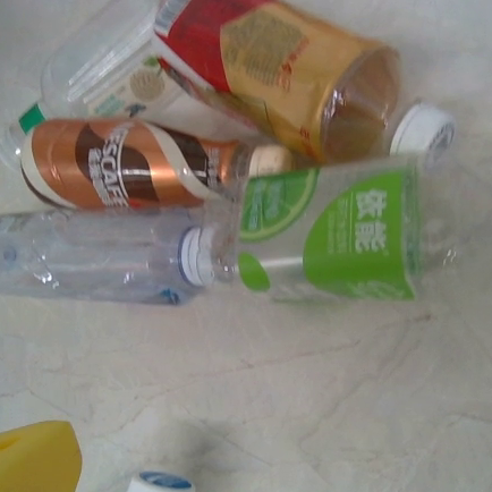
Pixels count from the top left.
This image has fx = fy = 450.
To avoid the brown-label bottle seen at x=138, y=166, the gripper should sidestep right.
To sit at the horizontal centre of the frame, the pale-label bottle seen at x=104, y=57 should move right.
The gripper lines up with the green-label bottle seen at x=342, y=231 by moving to the right.
With respect to the fingertips, the red-and-gold bottle seen at x=273, y=62 shows up on the left side of the frame.
The vertical direction in the image that takes the gripper away from the red-and-gold bottle seen at x=273, y=62 is down.
